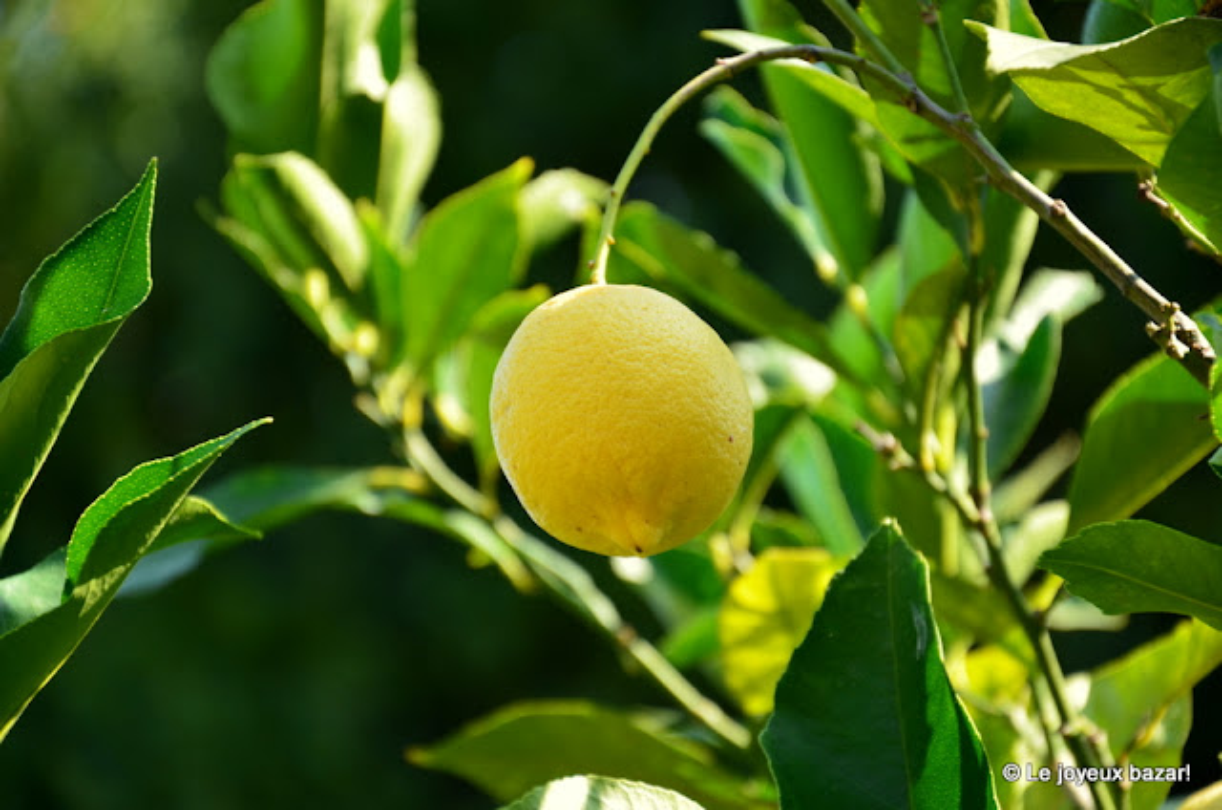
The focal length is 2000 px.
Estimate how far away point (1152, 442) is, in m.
0.534
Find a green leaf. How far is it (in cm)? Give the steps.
Pixel: (709, 277)
Opposite edges: (617, 228), (842, 365)
Size in the image = sqrt((842 - 617)**2 + (365 - 228)**2) = 263 px
True size ~ 8.0 cm
Distance = focal length * true size / size in the image = 2000 * 8.0 / 263 = 60.8 cm
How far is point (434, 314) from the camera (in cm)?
65.6
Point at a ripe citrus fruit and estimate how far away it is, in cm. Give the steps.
Pixel: (621, 419)
Opposite edges: (562, 295), (678, 543)
Size in the image = sqrt((678 - 562)**2 + (543 - 295)**2) = 274 px
True size ~ 6.3 cm
Distance = focal length * true size / size in the image = 2000 * 6.3 / 274 = 46.0 cm
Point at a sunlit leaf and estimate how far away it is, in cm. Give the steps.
Pixel: (1138, 461)
Opposite edges: (1074, 532), (1186, 373)
Size in the image = sqrt((1186 - 1074)**2 + (532 - 373)**2) = 194 px
True size ~ 5.2 cm
Distance = focal length * true size / size in the image = 2000 * 5.2 / 194 = 53.6 cm
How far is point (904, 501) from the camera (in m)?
0.594
